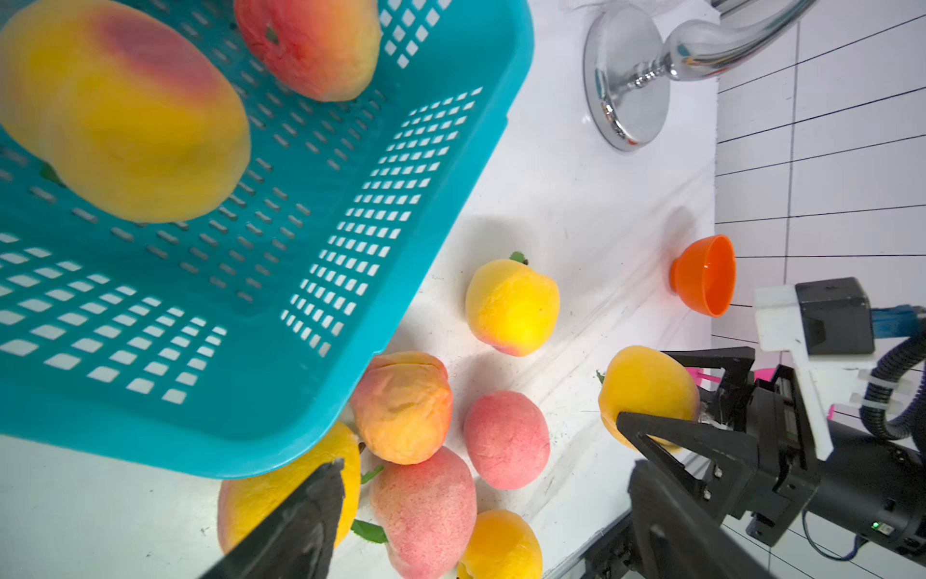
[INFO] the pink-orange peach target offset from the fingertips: Left by 83 millimeters, then up by 117 millimeters, then forward by 132 millimeters.
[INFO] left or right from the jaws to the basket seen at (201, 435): Left.
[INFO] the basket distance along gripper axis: 20 millimeters.
